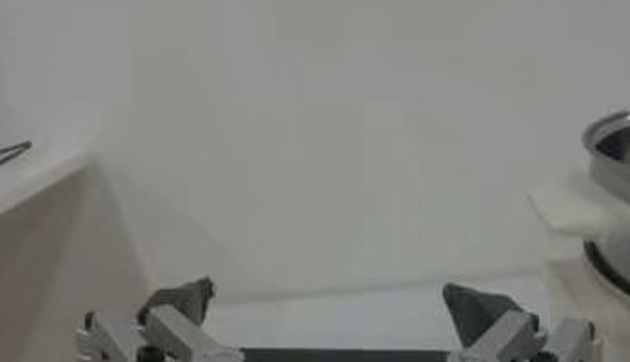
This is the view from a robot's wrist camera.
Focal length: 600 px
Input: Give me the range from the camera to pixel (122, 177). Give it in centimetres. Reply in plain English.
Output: Relative to the camera, pixel (122, 177) sits at a depth of 70.7 centimetres.
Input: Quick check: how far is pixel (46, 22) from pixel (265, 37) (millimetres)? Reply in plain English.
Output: Between pixel (46, 22) and pixel (265, 37), the distance is 256 millimetres.
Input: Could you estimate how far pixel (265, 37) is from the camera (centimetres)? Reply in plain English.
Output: Relative to the camera, pixel (265, 37) sits at a depth of 66.4 centimetres.
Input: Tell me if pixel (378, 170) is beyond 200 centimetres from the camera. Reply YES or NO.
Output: NO
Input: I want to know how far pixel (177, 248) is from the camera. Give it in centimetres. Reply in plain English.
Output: The camera is separated from pixel (177, 248) by 72.1 centimetres.
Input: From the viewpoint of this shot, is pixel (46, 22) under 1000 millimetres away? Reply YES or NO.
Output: YES
